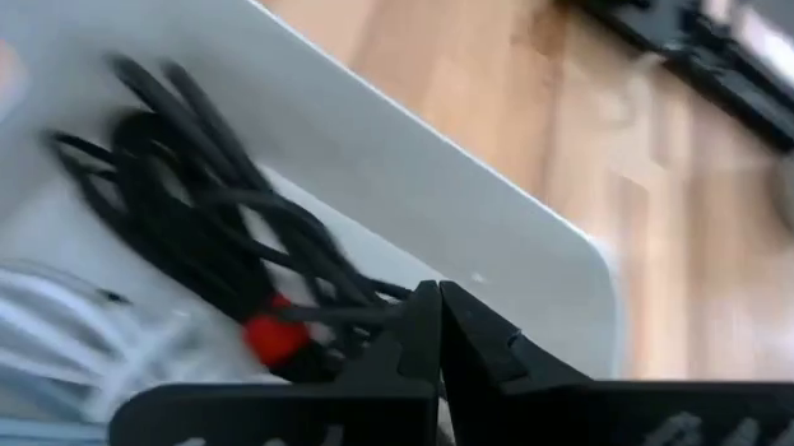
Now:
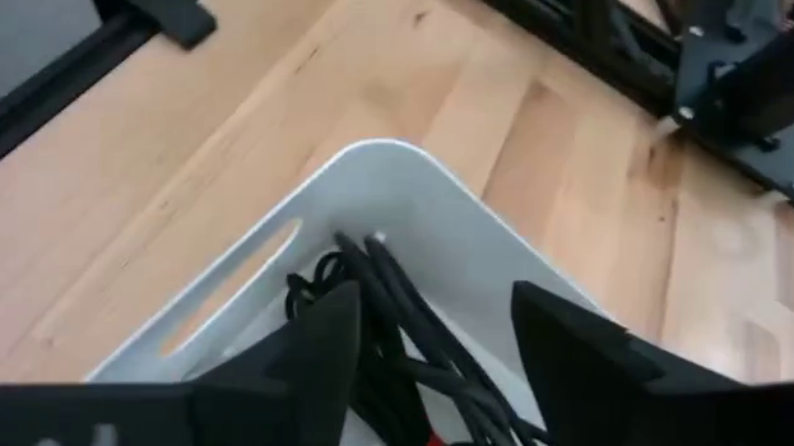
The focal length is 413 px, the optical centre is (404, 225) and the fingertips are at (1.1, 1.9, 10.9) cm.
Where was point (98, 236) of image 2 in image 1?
out of view
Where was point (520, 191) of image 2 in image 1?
[396, 59]
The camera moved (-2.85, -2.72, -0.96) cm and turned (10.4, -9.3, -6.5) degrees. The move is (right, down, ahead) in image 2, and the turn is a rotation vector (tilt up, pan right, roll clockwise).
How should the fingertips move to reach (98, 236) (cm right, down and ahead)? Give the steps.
In image 1: out of view, so can't triangulate
Depth by eye ≈ 17.0 cm
Right of the camera = (x − centre x) × depth / focal length = (98 − 404) × 17.0 / 413 = -12.6 cm
Down from the camera = (y − centre y) × depth / focal length = (236 − 225) × 17.0 / 413 = 0.5 cm
From the fingertips = (right, down, depth) − fingertips = (-12.6, 0.5, 17.0) − (1.1, 1.9, 10.9) = (-13.7, -1.4, 6.1) cm
Would closing now pinch that exact spot? no
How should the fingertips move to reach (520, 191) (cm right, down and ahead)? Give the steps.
In image 1: (396, 59)
Lens distortion: small
Corrected for the turn = (396, 59) rotated by (-10.4, 9.3, 6.5) degrees = (476, 143)
Disparity in y = 143 − 191 = -48 px
Pixels from centre = 143 − 225 = -82 px
Depth = (focal length × move down − pixels from centre × move ahead) / disparity = (413 × (-2.72) − (-82) × (-0.96)) / (-48) = (-1123.36 − 78.72) / (-48) = -1202.08 / (-48) = 25.0 cm
Right of the camera = (x − centre x) × depth / focal length = (520 − 404) × 25.0 / 413 = 7.0 cm
Down from the camera = (y − centre y) × depth / focal length = (191 − 225) × 25.0 / 413 = -2.1 cm
From the fingertips = (right, down, depth) − fingertips = (7.0, -2.1, 25.0) − (1.1, 1.9, 10.9) = (5.9, -4.0, 14.1) cm
Would closing now pinch that exact spot? no
